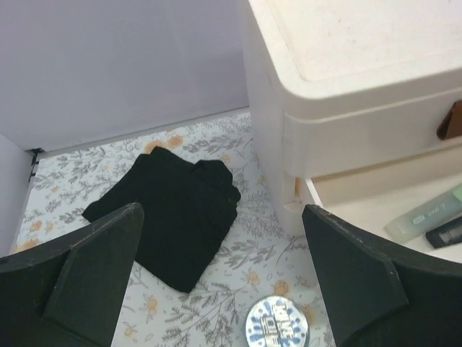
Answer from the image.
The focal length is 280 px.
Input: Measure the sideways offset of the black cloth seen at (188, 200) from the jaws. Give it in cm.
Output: left: 5.3
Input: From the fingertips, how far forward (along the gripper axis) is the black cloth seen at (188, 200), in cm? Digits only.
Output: 15.8
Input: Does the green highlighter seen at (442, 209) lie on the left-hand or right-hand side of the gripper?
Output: right
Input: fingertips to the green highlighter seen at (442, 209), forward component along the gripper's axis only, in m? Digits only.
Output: 0.074
